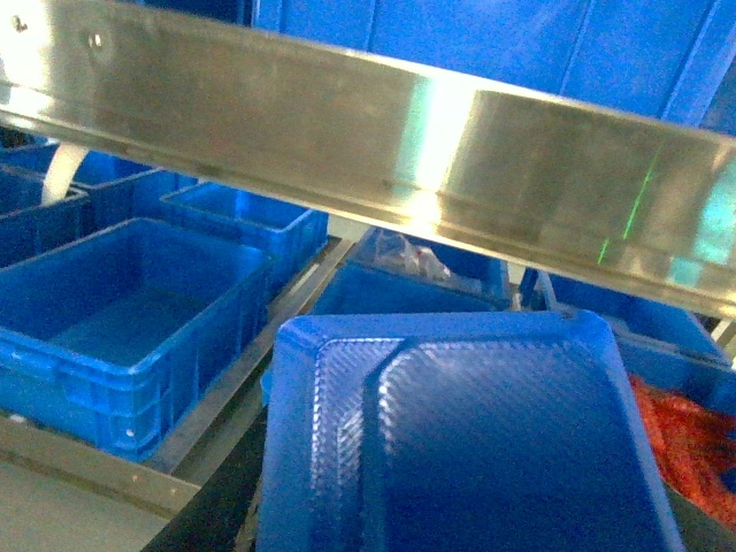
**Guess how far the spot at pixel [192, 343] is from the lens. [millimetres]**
Approximately 683 millimetres

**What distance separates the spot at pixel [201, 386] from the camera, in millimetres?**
Approximately 750 millimetres

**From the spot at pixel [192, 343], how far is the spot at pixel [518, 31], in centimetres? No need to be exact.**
Approximately 58 centimetres

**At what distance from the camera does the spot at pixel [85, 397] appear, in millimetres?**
Approximately 592 millimetres

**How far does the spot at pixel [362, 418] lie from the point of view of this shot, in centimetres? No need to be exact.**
Approximately 7 centimetres

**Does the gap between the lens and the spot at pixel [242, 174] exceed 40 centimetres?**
No

